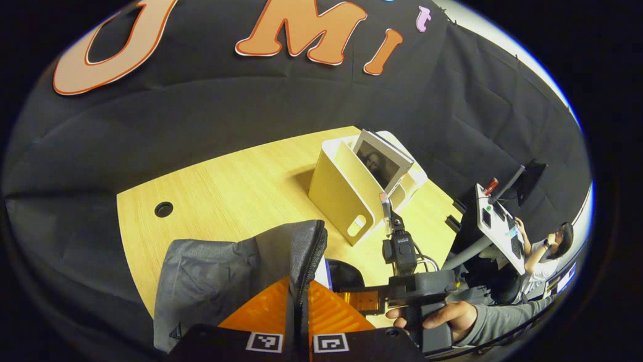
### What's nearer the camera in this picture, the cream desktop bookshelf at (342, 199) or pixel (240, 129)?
Comparing how far the cream desktop bookshelf at (342, 199) and pixel (240, 129) are from the camera, the nearer is the cream desktop bookshelf at (342, 199).

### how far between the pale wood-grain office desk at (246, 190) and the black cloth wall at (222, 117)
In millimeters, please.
The vector from the pale wood-grain office desk at (246, 190) to the black cloth wall at (222, 117) has a length of 261 mm.

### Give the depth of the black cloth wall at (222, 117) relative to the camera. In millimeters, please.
The range from the camera to the black cloth wall at (222, 117) is 496 mm.

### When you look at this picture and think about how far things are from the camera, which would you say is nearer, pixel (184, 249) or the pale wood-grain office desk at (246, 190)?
Between pixel (184, 249) and the pale wood-grain office desk at (246, 190), the one more in the foreground is pixel (184, 249).

